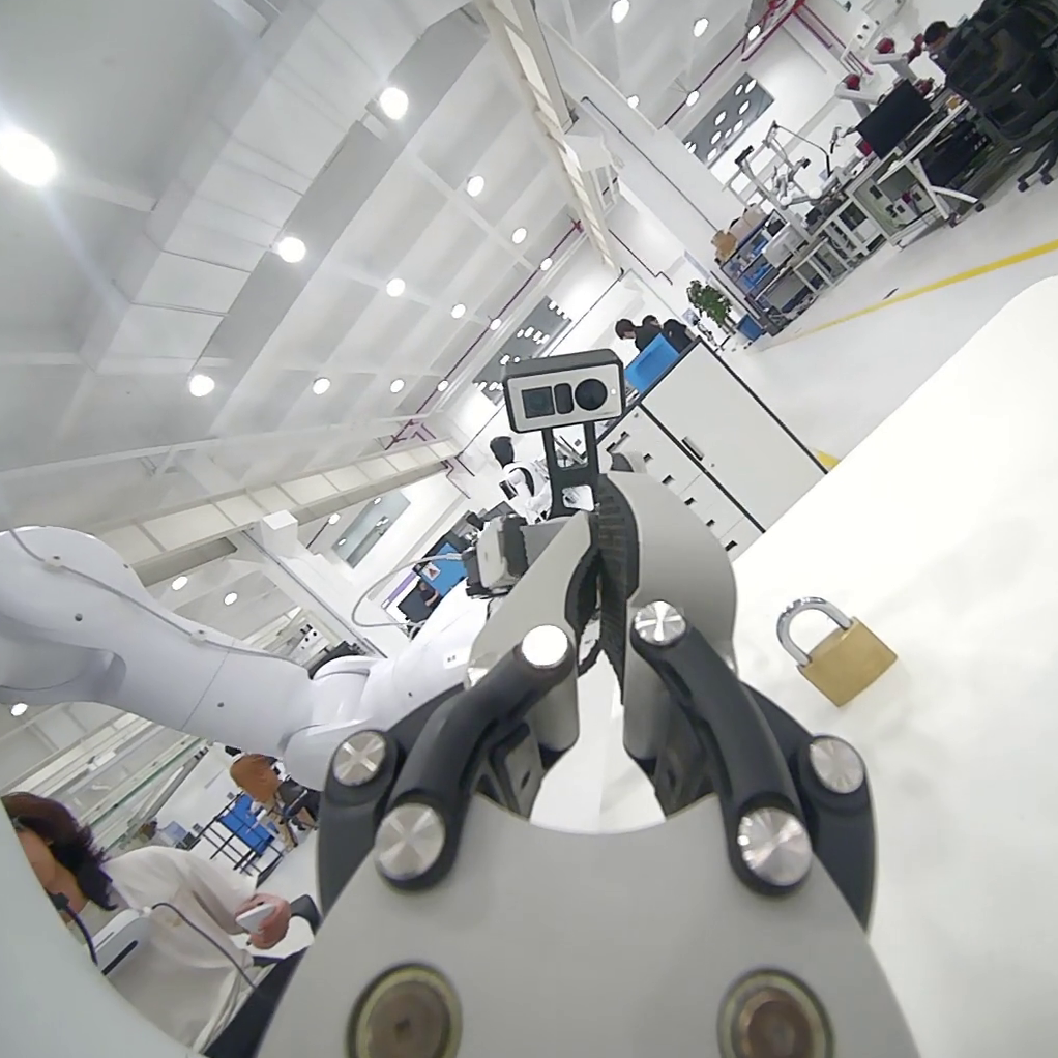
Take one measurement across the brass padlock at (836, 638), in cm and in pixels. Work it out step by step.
True size ≈ 4.5 cm
Edges: (803, 674), (855, 618)
Size in pixels = √((855 − 803)² + (674 − 618)²) = 76 px
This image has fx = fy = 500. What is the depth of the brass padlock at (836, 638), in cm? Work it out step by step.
Depth = focal length × true size ÷ size in pixels = 500 × 4.5 ÷ 76 = 29.6 cm
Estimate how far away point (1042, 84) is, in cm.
268.8
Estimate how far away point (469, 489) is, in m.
7.028
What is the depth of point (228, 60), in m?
2.537
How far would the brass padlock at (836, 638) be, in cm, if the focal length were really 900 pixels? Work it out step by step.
Depth = focal length × true size ÷ size in pixels = 900 × 4.5 ÷ 76 = 53.3 cm
